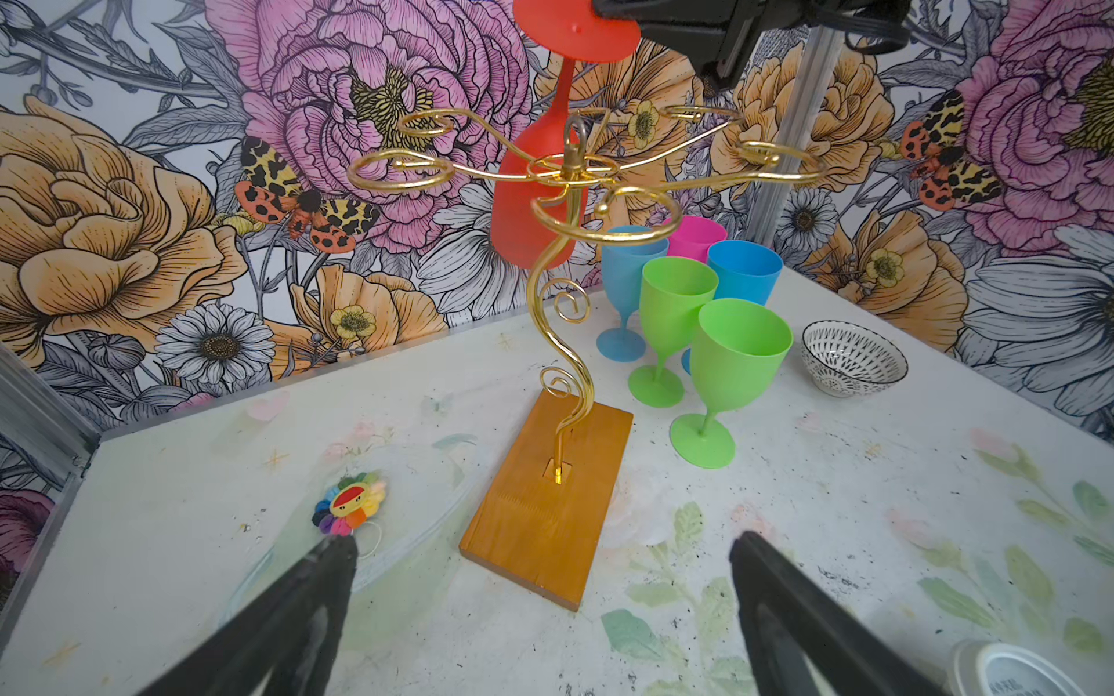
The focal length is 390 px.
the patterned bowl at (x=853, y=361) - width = 12.3 cm
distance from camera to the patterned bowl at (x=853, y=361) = 53.8 cm
